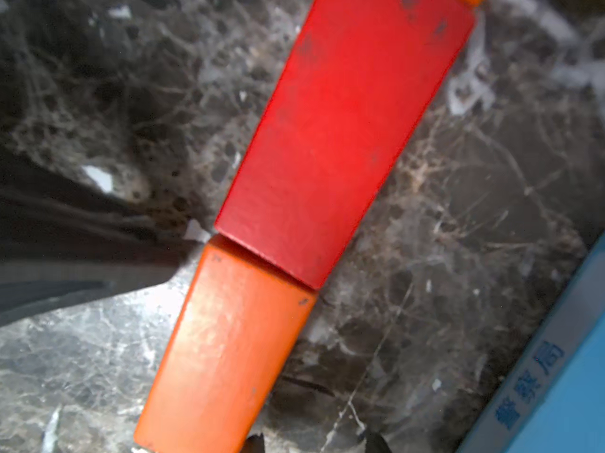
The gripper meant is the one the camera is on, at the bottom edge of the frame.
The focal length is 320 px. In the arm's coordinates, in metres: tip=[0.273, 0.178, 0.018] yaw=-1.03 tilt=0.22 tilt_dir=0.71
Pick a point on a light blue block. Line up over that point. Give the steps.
Light blue block: at (594, 386)
Spot straight below the gripper: (312, 427)
Offset right in the picture: about 0.072 m
Offset up in the picture: about 0.027 m
Picture right, in the arm's axes = (cos(yaw), sin(yaw)) = (cos(-1.03), sin(-1.03)) = (0.515, -0.857)
Picture up, in the arm's axes = (-sin(yaw), cos(yaw)) = (0.857, 0.515)
Move = offset right * picture right + offset up * picture up = 0.072 * (0.515, -0.857) + 0.027 * (0.857, 0.515) = (0.060, -0.048) m
New position = tip + move = (0.273, 0.178) + (0.060, -0.048) = (0.333, 0.130) m
Length of the move = sqrt(0.060^2 + (-0.048)^2) = 0.077 m
Lined up already (within 0.02 m)? 0.077 >= 0.02, so no
